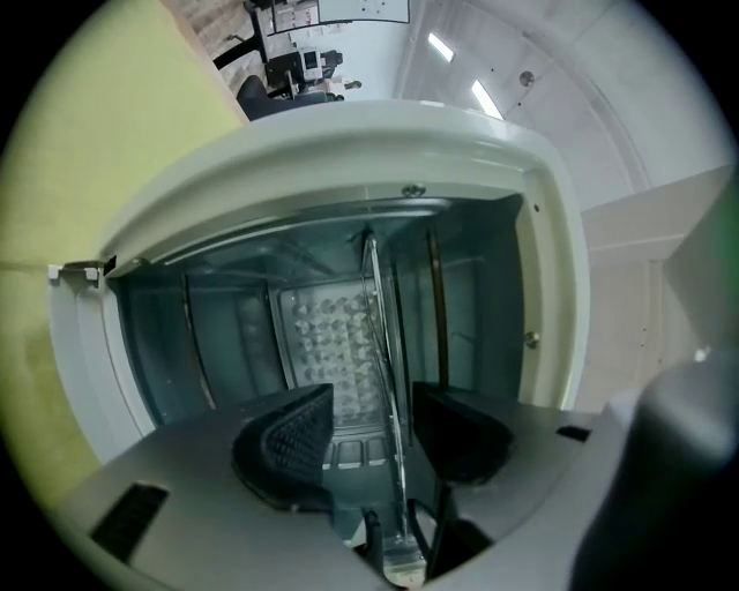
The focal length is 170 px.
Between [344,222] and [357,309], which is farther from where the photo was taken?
[357,309]

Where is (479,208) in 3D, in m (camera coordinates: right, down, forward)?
(0.044, -0.037, 0.061)

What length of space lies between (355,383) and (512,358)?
0.29 m

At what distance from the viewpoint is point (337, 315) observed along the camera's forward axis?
11.61 inches

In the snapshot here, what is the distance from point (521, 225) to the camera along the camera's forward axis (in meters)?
0.05

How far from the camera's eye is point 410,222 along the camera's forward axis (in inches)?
2.96

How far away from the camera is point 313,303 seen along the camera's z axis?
29.0 centimetres

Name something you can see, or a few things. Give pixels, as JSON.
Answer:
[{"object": "wire rack", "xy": [371, 311]}]

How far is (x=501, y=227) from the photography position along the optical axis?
0.202ft

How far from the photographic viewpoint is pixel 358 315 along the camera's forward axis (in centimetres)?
29.8

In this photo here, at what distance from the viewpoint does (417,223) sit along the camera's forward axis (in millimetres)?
77

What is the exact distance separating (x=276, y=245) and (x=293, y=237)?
0.02m

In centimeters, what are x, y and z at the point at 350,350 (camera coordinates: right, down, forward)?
(-3.7, 9.2, 29.9)

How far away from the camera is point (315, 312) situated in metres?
0.29

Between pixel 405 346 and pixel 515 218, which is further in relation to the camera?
pixel 405 346

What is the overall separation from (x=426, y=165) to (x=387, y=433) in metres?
0.39

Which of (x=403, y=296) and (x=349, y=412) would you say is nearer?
(x=403, y=296)

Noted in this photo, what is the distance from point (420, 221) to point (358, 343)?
10.11 inches
